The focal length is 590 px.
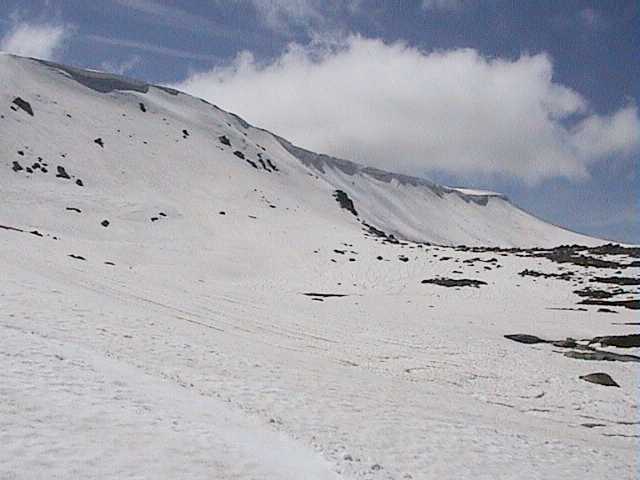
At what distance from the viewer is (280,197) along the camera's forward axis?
248ft

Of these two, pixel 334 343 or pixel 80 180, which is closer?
pixel 334 343

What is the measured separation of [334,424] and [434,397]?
5.48 metres

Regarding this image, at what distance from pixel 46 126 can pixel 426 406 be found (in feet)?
218

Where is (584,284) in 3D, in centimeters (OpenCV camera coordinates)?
(1770, 298, 3938)

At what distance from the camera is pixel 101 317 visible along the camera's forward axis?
19.2 meters

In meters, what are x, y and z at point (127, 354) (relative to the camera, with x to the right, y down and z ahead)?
(-5.08, 3.02, 15.52)

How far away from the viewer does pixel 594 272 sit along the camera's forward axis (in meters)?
42.7

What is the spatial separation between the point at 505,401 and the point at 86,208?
44726mm

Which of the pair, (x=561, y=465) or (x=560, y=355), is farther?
(x=560, y=355)

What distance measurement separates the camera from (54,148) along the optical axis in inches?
2552

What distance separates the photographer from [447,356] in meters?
22.9

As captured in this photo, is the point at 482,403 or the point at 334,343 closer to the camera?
the point at 482,403

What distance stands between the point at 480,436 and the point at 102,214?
46060mm

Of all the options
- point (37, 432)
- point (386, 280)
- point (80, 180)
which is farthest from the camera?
point (80, 180)

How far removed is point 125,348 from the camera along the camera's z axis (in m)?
16.1

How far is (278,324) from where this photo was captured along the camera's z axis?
2566 centimetres

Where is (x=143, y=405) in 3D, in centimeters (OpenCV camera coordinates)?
(-335, 314, 1117)

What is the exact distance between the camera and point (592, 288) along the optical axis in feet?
126

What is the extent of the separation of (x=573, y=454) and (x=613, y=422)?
4.24 metres

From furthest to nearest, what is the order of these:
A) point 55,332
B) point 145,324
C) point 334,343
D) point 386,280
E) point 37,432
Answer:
1. point 386,280
2. point 334,343
3. point 145,324
4. point 55,332
5. point 37,432

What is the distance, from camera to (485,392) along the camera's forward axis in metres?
19.1

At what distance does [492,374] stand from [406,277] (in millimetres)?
22436
